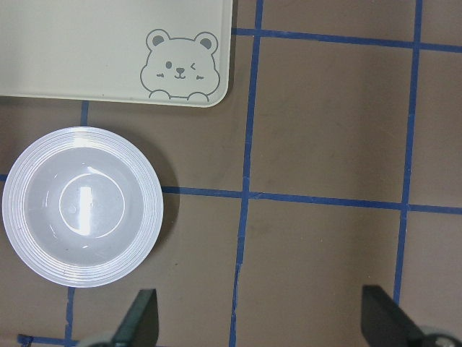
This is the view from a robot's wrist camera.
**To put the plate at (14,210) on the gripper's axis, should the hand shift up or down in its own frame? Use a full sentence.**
To aim directly at the plate at (14,210), the end effector must shift, in its own frame, down.

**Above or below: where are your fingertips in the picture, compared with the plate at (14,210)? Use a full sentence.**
In the picture, the fingertips are below the plate at (14,210).

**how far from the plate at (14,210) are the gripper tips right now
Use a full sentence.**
Measured at the fingertips, my distance to the plate is 43.8 centimeters.

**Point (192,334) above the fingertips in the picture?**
No.

